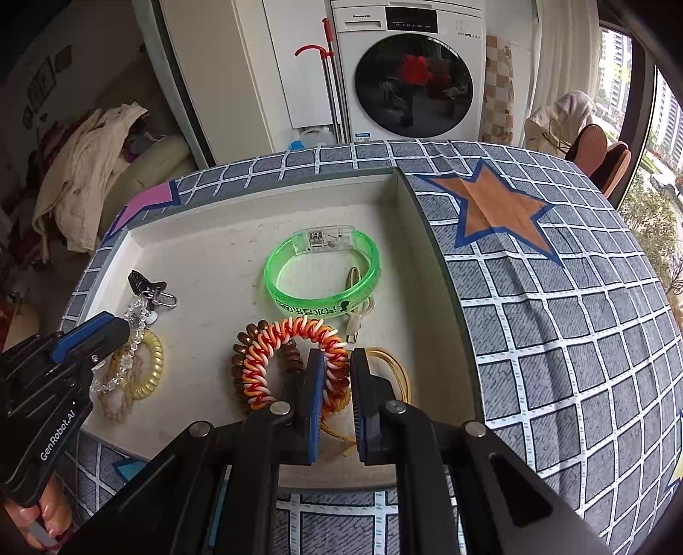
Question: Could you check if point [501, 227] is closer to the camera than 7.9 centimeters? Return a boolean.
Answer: False

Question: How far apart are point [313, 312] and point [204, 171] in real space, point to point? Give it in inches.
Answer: 12.3 inches.

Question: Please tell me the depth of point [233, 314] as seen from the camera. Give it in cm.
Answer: 17.2 centimeters.

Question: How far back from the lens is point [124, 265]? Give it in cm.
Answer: 21.7 centimeters.

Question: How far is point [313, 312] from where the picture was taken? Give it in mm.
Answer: 146 millimeters.

